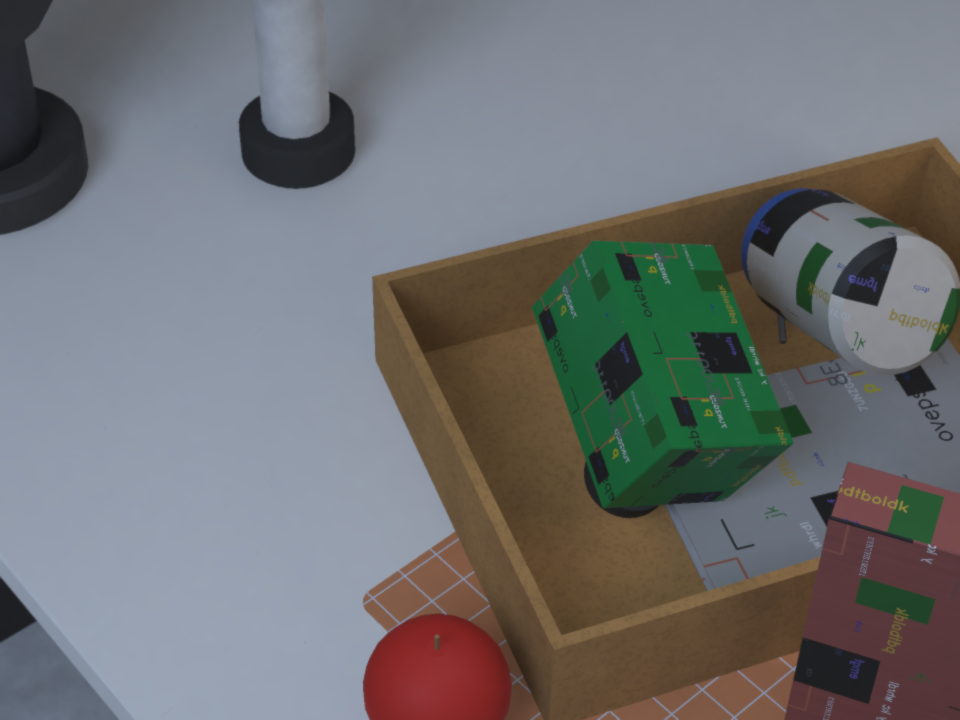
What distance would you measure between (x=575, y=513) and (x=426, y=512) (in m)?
0.090

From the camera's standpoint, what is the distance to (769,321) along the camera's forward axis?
1.286 meters

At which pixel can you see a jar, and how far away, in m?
(852, 279), 1.135 m

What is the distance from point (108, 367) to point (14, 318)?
0.266 feet

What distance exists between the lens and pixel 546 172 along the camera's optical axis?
1395 millimetres

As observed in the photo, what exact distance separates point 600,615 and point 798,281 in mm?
240

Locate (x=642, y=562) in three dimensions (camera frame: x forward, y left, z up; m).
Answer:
(1.144, -0.096, -0.119)

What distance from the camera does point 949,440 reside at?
1.196 meters

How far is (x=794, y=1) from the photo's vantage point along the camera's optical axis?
1543mm

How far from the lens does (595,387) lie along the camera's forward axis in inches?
43.60

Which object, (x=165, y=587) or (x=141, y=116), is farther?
(x=141, y=116)

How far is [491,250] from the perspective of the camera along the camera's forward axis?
1.224 metres

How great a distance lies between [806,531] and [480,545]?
0.195 m

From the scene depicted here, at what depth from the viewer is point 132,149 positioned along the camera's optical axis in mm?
1407

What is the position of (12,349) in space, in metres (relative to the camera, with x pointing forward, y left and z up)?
(1.266, 0.304, 0.007)

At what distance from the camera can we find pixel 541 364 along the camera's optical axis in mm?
1256

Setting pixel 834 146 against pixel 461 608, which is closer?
pixel 461 608

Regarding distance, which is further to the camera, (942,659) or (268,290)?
(268,290)
